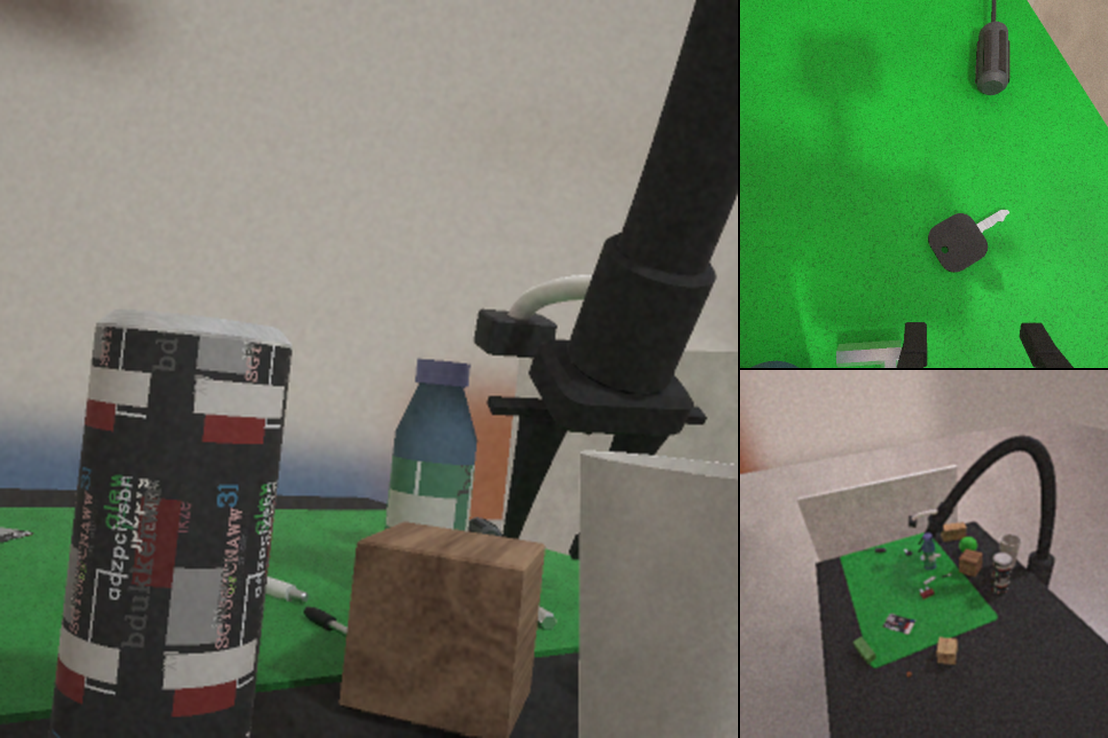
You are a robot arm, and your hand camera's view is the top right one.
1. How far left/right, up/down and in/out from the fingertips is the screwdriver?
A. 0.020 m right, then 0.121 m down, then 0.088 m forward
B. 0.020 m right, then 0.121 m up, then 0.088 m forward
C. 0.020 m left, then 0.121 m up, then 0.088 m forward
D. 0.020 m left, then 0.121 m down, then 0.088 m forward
B
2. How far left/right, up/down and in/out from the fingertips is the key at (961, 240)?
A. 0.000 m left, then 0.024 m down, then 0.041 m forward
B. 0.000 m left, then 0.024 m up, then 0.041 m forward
B
